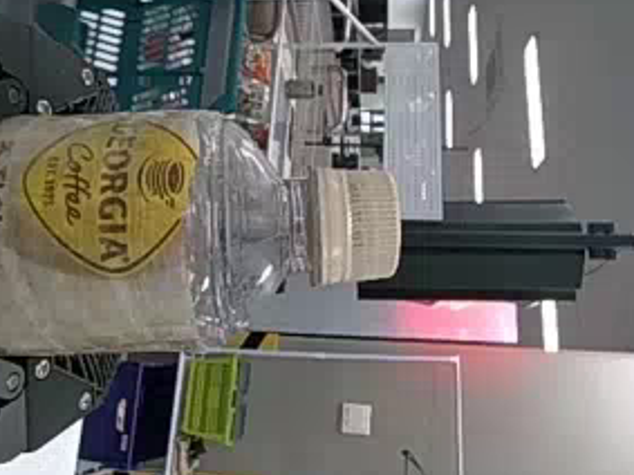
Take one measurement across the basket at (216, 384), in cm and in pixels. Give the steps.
Physical size ≈ 22.4 cm
Edges: (187, 396), (243, 402)
Apparent size = √((243 − 187)² + (402 − 396)²) = 56 px
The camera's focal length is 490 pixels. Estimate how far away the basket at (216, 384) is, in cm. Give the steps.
Depth = focal length × physical size / apparent size = 490 × 22.4 / 56 = 196.0 cm
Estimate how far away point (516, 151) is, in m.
5.03
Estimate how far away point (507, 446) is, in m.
2.02
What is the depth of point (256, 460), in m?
2.14
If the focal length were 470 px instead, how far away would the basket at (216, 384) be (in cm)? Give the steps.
Depth = focal length × physical size / apparent size = 470 × 22.4 / 56 = 188.0 cm
